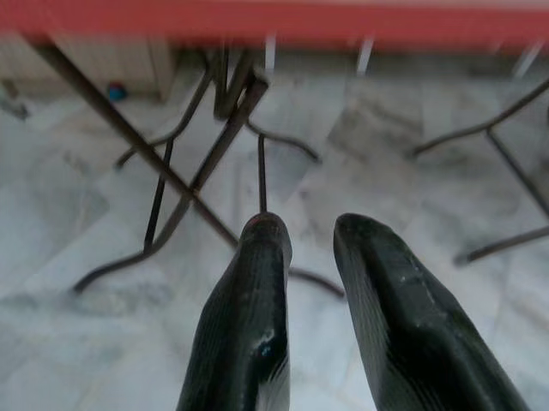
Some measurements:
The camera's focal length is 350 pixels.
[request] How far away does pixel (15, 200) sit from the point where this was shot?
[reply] Approx. 94.9 cm
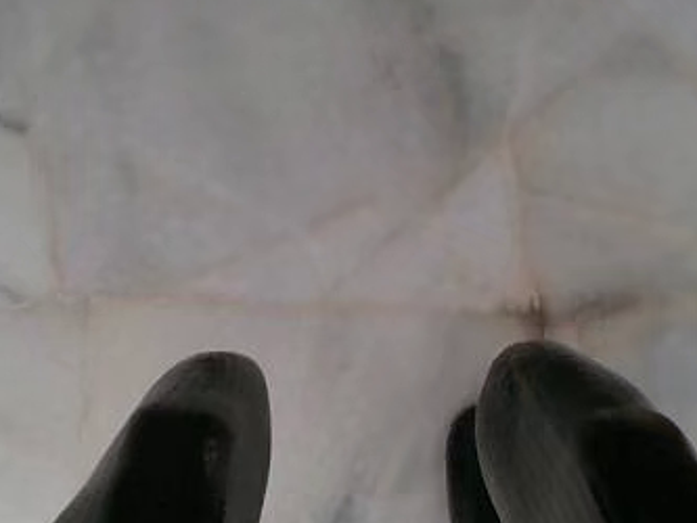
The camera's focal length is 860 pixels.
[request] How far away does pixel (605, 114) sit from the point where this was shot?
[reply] Approx. 69.8 cm
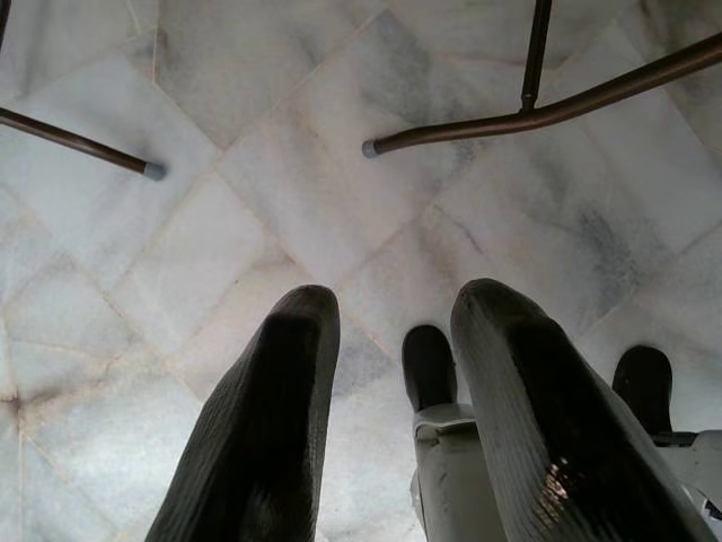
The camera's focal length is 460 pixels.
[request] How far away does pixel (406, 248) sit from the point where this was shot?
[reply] Approx. 68.3 cm
